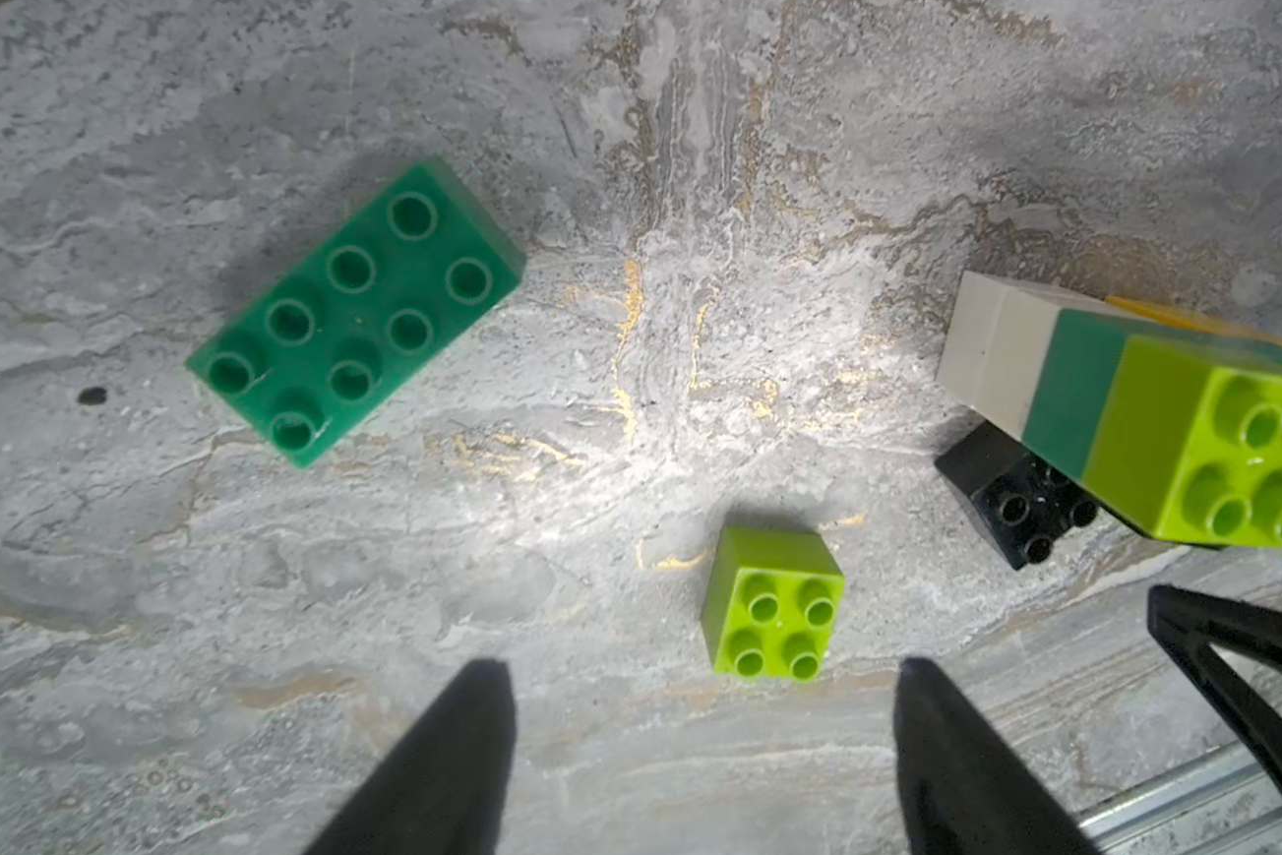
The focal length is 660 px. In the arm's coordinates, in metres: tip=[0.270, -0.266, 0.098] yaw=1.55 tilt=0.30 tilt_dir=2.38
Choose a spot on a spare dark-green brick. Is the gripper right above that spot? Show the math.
Spare dark-green brick: pixel (354, 312)
Going straight down, the gripper lands at: (639, 442)
Error right in the picture ≈ -0.060 m
Error up in the picture ≈ 0.042 m
Picture right, in the arm's axes = (cos(yaw), sin(yaw)) = (cos(1.55), sin(1.55)) = (0.021, 1.000)
Picture up, in the arm's axes = (-sin(yaw), cos(yaw)) = (-1.000, 0.021)
Move = error right × picture right + error up × picture up = -0.060 × (0.021, 1.000) + 0.042 × (-1.000, 0.021) = (-0.043, -0.059) m
Target = tip + move = (0.270, -0.266) + (-0.043, -0.059) = (0.227, -0.325) m
Length of the move = √((-0.043)² + (-0.059)²) = 0.073 m
Lined up (within 0.02 m)? 0.073 ≥ 0.02, so no
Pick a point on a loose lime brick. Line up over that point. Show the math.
Loose lime brick: pixel (771, 607)
Going straight down, the gripper lands at: (639, 442)
Error right in the picture ≈ 0.032 m
Error up in the picture ≈ -0.037 m
Picture right, in the arm's axes = (cos(yaw), sin(yaw)) = (cos(1.55), sin(1.55)) = (0.021, 1.000)
Picture up, in the arm's axes = (-sin(yaw), cos(yaw)) = (-1.000, 0.021)
Move = error right × picture right + error up × picture up = 0.032 × (0.021, 1.000) + (-0.037) × (-1.000, 0.021) = (0.038, 0.031) m
Target = tip + move = (0.270, -0.266) + (0.038, 0.031) = (0.308, -0.235) m
Length of the move = √(0.038² + 0.031²) = 0.049 m
Lined up before the move (within 0.02 m)? 0.049 ≥ 0.02, so no
